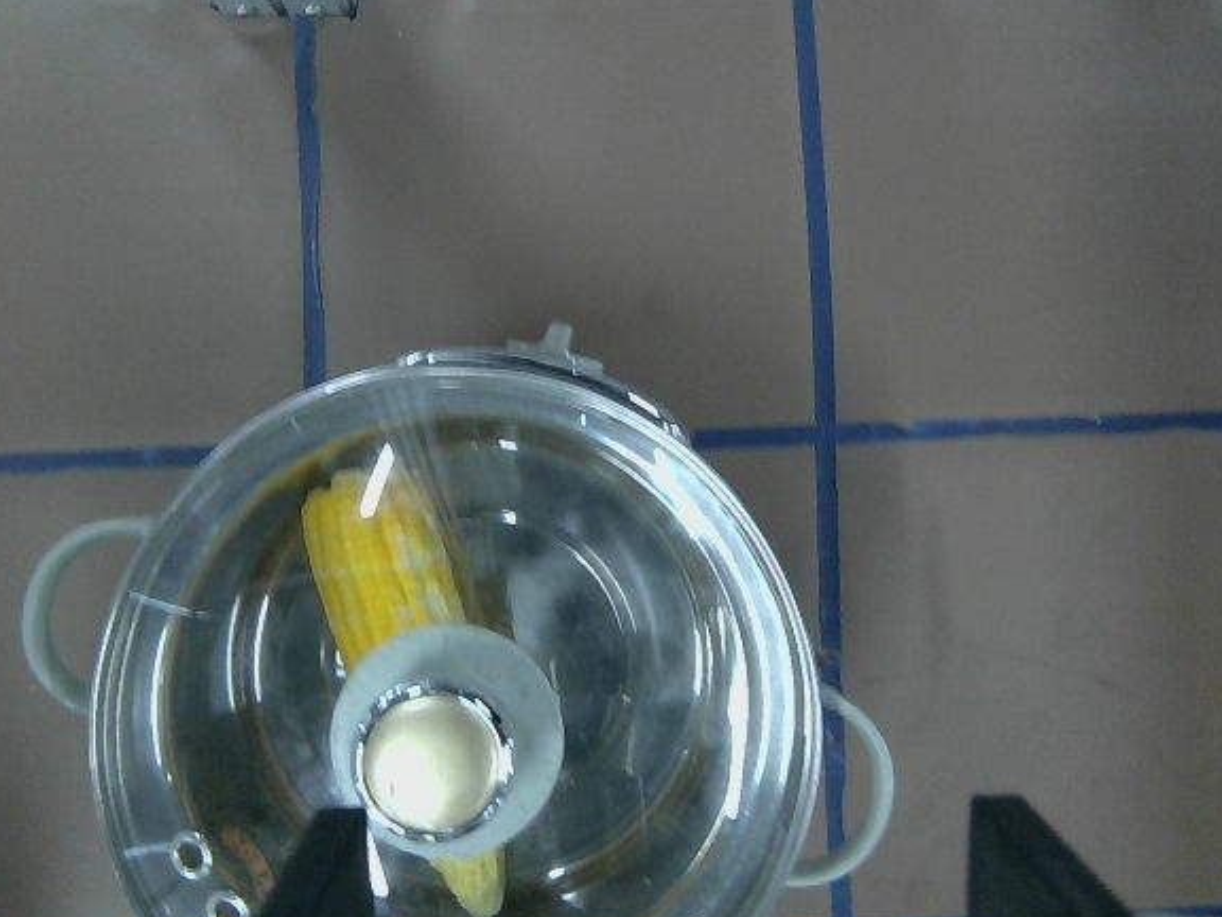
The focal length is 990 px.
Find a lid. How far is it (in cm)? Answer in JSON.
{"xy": [455, 599], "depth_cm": 38.9}
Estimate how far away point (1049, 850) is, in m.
0.13
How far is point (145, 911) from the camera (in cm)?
32.5
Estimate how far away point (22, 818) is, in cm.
46.2
